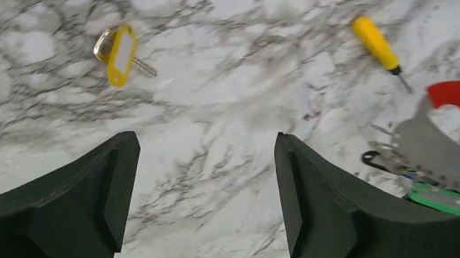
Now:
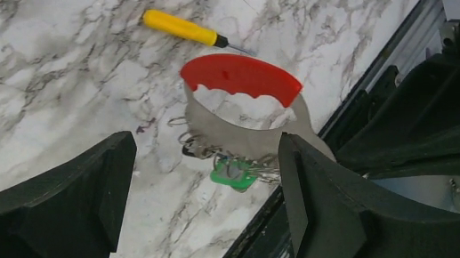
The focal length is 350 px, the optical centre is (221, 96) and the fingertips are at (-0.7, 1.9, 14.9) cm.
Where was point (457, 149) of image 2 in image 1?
out of view
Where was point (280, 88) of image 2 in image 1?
out of view
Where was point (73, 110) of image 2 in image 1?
[273, 76]
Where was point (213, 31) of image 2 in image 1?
[396, 57]
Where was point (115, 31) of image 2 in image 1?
[330, 23]
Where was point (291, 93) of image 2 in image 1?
out of view
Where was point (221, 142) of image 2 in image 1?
[434, 167]
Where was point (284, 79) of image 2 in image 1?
out of view
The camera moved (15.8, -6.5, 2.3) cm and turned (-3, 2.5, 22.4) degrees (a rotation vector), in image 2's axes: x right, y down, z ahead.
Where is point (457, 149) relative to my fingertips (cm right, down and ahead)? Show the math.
In image 1: out of view, so can't triangulate
Depth: about 16.8 cm
Right of the camera: about 11.5 cm
Down from the camera: about 2.6 cm
Offset = (right, down, depth) - fingertips = (11.5, 2.6, 16.8) - (-0.7, 1.9, 14.9) = (12.2, 0.7, 1.9) cm
Would closing now pinch that exact spot? no
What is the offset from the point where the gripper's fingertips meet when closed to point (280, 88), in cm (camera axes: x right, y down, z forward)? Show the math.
In image 1: out of view, so can't triangulate
Depth: about 21.0 cm
Right of the camera = (x - centre x) * depth / focal length = (280 - 221) * 21.0 / 350 = 3.5 cm
Down from the camera = (y - centre y) * depth / focal length = (88 - 96) * 21.0 / 350 = -0.5 cm
Offset = (right, down, depth) - fingertips = (3.5, -0.5, 21.0) - (-0.7, 1.9, 14.9) = (4.2, -2.4, 6.1) cm
Would closing now pinch that exact spot? no
